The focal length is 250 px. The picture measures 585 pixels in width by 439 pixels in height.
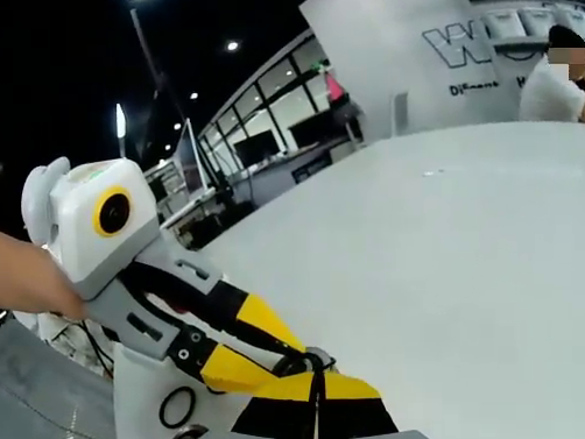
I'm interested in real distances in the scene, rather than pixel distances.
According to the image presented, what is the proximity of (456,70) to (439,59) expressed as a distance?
6.97 inches

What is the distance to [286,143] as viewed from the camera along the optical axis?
165.06 inches

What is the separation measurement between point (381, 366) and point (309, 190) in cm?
54.6

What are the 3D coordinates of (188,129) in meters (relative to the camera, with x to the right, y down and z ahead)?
(-0.331, -0.290, 0.697)

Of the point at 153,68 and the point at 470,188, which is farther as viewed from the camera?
the point at 153,68

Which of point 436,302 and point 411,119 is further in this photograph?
point 411,119

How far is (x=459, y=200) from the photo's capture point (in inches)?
10.37

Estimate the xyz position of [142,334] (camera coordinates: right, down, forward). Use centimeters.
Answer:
(-8.6, 6.1, 10.9)

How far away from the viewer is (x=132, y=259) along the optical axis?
0.419ft

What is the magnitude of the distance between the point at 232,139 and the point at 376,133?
3392 mm

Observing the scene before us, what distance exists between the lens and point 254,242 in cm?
44.4

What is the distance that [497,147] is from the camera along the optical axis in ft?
1.29

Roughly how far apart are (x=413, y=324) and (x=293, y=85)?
4.04 metres

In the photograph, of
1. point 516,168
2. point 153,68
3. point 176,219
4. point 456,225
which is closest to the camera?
point 456,225

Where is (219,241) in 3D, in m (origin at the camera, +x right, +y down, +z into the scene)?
(-0.177, 0.051, 0.578)

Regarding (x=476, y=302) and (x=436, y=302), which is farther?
(x=436, y=302)

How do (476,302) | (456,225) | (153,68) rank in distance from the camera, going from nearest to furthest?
(476,302) → (456,225) → (153,68)

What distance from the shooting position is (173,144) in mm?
4786

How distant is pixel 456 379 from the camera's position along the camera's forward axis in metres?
0.09

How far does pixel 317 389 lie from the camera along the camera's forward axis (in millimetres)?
81

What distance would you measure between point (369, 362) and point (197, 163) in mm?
705

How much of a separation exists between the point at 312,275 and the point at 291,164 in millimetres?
1878

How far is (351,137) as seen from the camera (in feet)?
7.80
